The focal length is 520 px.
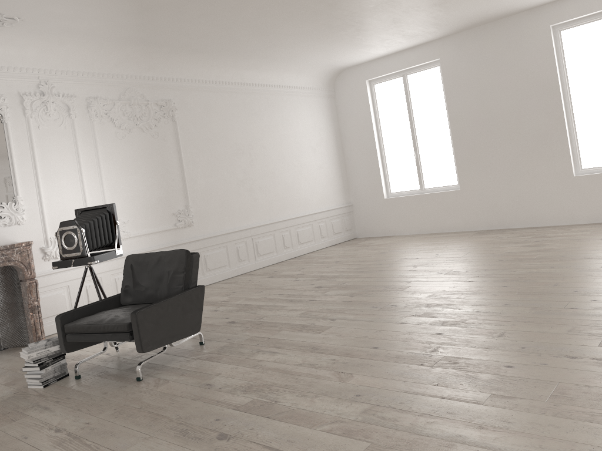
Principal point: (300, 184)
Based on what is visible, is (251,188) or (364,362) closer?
(364,362)

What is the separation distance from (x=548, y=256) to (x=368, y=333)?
3327 mm

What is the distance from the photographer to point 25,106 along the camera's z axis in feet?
22.0

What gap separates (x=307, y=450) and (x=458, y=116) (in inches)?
331

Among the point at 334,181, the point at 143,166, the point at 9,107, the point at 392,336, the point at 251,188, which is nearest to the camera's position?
the point at 392,336

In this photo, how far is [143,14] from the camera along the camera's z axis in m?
6.52

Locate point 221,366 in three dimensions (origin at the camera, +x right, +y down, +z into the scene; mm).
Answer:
(-669, 1532, 4367)

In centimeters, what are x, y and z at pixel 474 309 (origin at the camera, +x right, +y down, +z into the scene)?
(162, 118, 485)

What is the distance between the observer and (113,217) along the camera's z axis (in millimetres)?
5663

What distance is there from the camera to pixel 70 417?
374cm

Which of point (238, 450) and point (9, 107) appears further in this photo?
point (9, 107)

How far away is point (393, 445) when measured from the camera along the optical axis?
268 cm

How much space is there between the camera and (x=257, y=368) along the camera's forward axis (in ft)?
13.7

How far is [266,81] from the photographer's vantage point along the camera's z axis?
10.2m

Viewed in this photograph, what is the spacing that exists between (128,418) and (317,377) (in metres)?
1.33

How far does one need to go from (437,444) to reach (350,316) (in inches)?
106

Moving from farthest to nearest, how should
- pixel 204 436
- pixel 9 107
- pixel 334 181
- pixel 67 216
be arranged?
1. pixel 334 181
2. pixel 67 216
3. pixel 9 107
4. pixel 204 436

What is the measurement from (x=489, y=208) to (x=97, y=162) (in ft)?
22.9

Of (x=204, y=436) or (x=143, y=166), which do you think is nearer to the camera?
(x=204, y=436)

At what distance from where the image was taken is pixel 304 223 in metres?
10.6

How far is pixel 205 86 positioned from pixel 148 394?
6076 millimetres

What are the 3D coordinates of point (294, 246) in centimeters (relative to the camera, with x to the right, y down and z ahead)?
(-13, 124, 1029)

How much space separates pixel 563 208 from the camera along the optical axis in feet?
29.7
